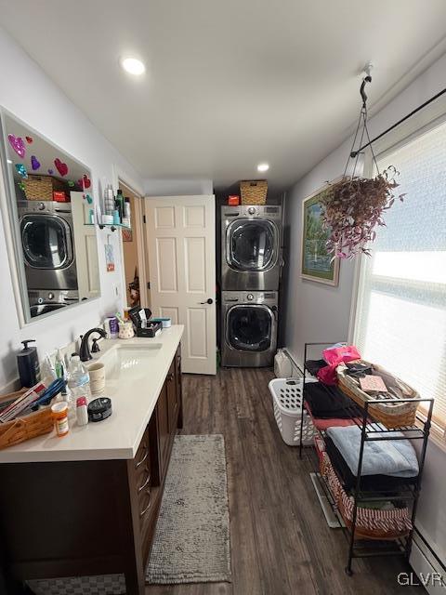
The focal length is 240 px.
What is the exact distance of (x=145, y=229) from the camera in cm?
288

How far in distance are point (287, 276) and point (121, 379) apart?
2.75m

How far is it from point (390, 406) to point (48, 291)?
1710mm

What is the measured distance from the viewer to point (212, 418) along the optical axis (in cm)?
227

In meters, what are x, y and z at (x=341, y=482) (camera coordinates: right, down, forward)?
(0.61, 0.95, 1.25)

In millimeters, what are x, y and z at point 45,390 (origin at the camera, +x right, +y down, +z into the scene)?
(-699, 365, 960)

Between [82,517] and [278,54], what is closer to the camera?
[82,517]

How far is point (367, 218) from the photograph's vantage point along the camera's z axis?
1.21m

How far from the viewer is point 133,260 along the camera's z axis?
3.23m

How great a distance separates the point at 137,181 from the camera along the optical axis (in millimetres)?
2604

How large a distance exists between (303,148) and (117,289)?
198 centimetres

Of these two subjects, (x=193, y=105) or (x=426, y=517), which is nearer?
(x=426, y=517)

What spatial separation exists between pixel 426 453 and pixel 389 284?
34.0 inches

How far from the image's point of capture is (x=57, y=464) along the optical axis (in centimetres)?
85

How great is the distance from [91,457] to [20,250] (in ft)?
2.89

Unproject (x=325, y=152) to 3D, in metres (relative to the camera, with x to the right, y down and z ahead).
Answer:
(0.90, -1.27, 2.14)

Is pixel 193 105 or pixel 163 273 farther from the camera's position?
pixel 163 273

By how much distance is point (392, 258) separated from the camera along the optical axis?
140 centimetres

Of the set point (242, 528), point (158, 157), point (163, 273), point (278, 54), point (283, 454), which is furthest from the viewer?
point (163, 273)

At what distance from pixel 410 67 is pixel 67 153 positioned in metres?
1.79

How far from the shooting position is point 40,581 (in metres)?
1.02

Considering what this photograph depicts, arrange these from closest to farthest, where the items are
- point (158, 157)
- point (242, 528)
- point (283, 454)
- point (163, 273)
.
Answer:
point (242, 528), point (283, 454), point (158, 157), point (163, 273)

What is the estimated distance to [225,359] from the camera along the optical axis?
3.29 meters
